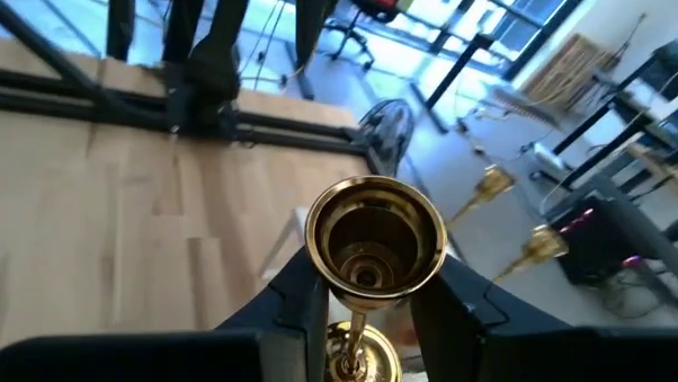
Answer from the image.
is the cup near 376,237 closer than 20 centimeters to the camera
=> Yes
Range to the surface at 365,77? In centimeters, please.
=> 335.1 centimeters
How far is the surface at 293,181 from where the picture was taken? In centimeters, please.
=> 70.4 centimeters
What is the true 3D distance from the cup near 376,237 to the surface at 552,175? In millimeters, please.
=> 3975 millimeters
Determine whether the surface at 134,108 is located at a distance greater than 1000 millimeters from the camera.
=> No
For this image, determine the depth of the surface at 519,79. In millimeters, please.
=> 5390 millimeters
